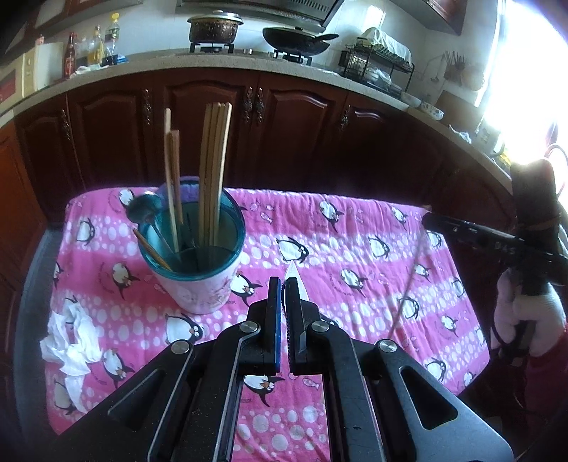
<question>Give me the range from the camera to the dark wooden cabinets seen at <291, 117>. I need it in cm. Return JSON.</question>
<answer>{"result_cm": 83.1}</answer>
<question>Find the distance between the pink penguin cloth seen at <355, 256> and the camera. I need it in cm. Return JSON.</question>
<answer>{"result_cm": 40.5}</answer>
<question>Between point <260, 199> and point <447, 178>, what's closest to the camera? Return JSON.</question>
<answer>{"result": "point <260, 199>"}</answer>
<question>Roughly how much farther back than the dark metal spoon seen at <144, 210> is point <217, 80> in cm? Return JSON.</question>
<answer>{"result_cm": 45.0}</answer>
